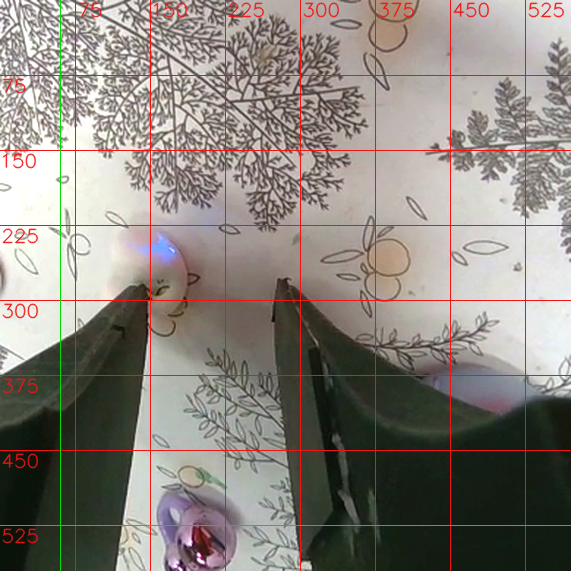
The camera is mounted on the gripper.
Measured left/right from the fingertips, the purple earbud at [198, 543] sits 0.004 m to the left.
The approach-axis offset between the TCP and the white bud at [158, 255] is 0.015 m.
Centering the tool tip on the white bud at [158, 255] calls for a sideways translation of 0.014 m to the left.
